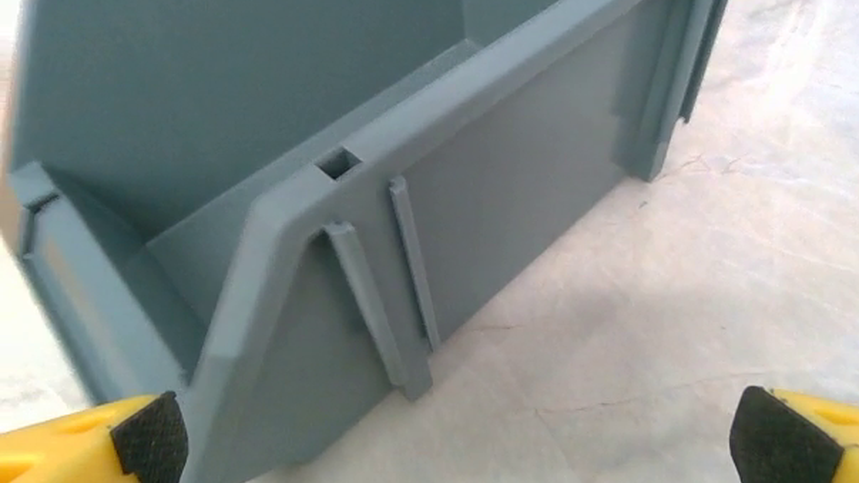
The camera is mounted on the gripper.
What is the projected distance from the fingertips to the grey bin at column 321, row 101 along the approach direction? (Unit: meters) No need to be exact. 0.20
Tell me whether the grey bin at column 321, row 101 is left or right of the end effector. left
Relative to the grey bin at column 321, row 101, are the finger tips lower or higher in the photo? lower
